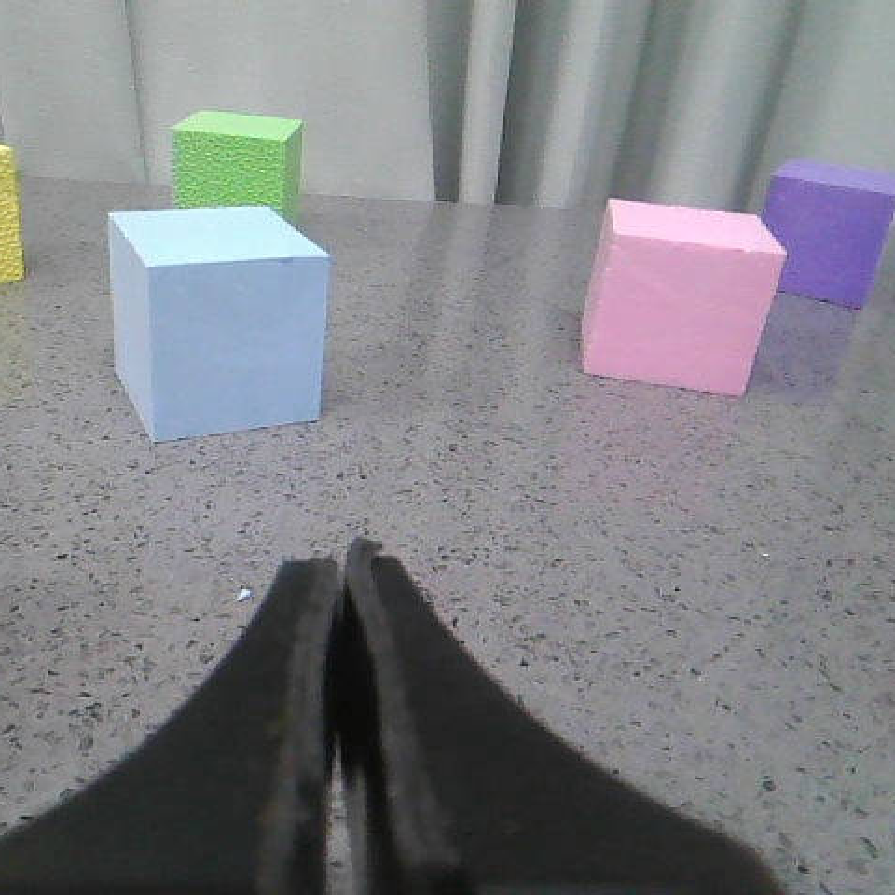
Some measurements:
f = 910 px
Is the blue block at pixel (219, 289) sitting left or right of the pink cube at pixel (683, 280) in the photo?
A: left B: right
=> A
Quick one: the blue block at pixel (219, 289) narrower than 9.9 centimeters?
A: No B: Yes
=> B
